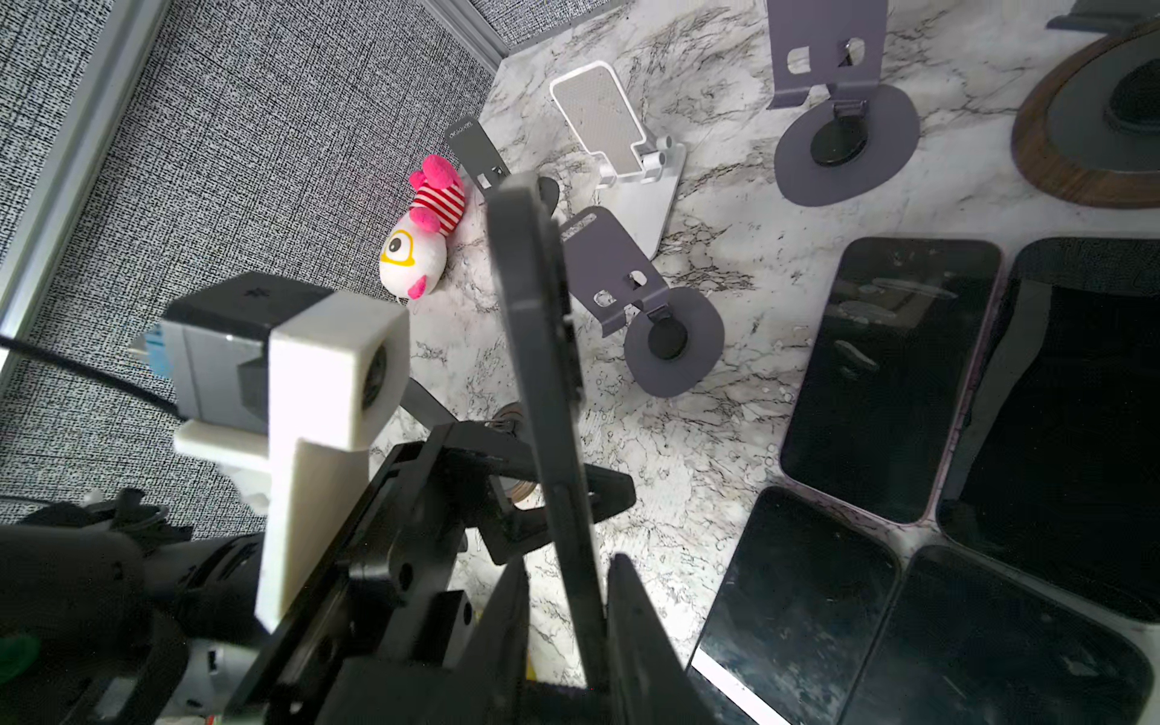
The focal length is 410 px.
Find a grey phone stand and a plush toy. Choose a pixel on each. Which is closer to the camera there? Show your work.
Grey phone stand: at (674, 338), depth ~ 32.0 cm
Plush toy: at (412, 260), depth ~ 56.0 cm
Depths: 32.0 < 56.0
Closer: grey phone stand
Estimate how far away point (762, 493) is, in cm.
24.7
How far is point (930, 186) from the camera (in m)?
0.24
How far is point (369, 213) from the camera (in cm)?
68.4
